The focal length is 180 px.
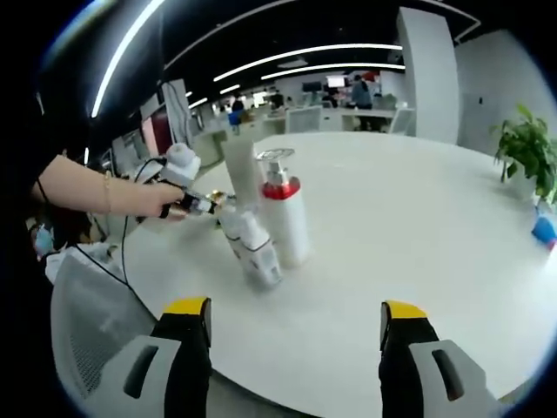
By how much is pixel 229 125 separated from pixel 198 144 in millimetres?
946

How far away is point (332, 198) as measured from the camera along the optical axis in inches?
15.95

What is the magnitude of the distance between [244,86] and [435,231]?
5.564m

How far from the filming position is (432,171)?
0.447 m

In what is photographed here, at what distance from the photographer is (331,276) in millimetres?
242

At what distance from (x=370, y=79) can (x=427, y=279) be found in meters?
5.405

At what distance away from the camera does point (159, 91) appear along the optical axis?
543mm

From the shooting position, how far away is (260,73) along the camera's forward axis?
13.038 ft

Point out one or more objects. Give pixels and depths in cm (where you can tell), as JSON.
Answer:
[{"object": "smaller white bottle", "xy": [251, 246], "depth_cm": 19.3}, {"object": "potted plant", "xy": [526, 157]}, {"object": "tall white tube", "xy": [244, 171], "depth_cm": 20.6}, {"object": "white pump bottle", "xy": [284, 220], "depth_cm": 21.4}]

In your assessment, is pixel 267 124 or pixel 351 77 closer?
pixel 267 124

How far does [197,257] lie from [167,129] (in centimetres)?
58.9

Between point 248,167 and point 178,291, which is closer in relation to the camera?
point 248,167

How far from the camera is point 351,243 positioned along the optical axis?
28.5 cm

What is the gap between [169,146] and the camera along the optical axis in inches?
23.96

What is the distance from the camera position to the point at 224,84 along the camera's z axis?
3961 millimetres

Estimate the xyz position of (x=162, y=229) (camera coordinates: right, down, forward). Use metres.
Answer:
(-0.359, 0.039, 0.426)

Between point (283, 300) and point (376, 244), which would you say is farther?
point (376, 244)

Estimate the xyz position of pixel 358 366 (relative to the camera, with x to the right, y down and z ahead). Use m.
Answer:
(0.073, 0.160, 0.134)
